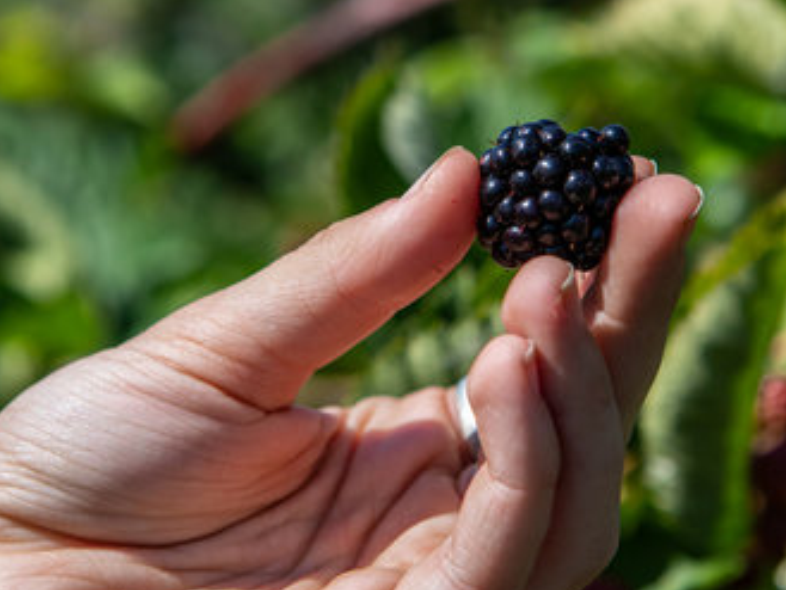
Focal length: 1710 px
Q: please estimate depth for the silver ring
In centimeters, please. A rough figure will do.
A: 27 cm
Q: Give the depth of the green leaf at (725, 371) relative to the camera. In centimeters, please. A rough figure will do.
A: 27 cm
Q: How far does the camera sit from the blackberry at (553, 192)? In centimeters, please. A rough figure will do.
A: 23 cm
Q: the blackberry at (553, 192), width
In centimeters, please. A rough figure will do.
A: 2 cm
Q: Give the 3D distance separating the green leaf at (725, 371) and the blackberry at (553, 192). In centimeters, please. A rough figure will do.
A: 5 cm
